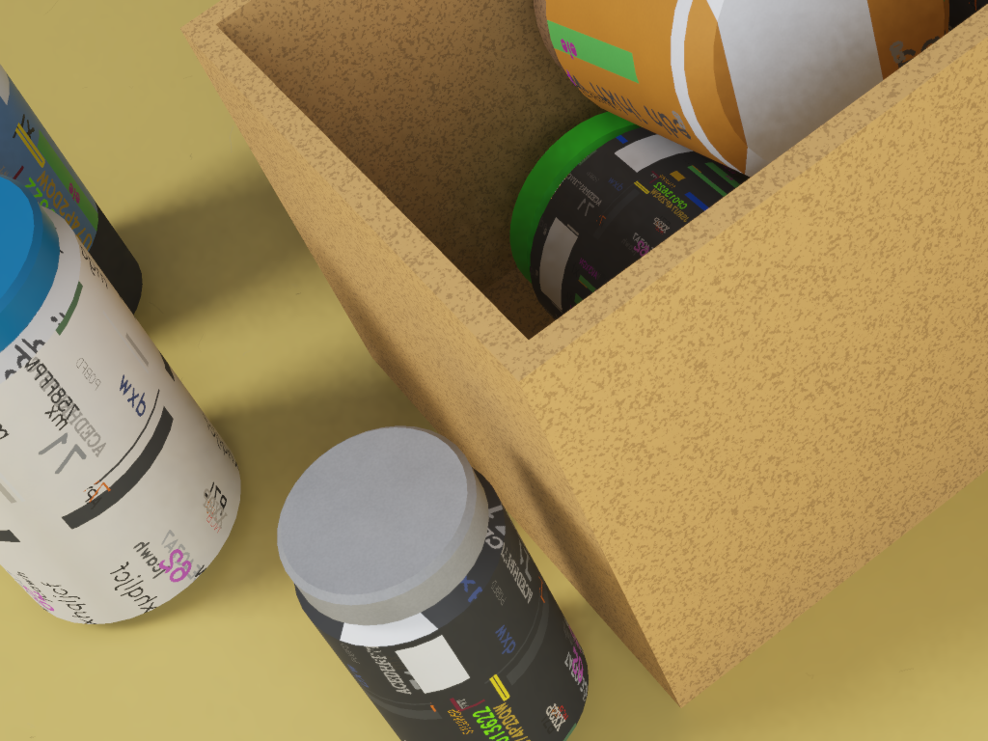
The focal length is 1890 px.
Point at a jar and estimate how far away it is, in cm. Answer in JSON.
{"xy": [430, 592], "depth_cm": 50.9}
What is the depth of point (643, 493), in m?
0.512
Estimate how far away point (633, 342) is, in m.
0.474
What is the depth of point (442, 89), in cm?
64.9
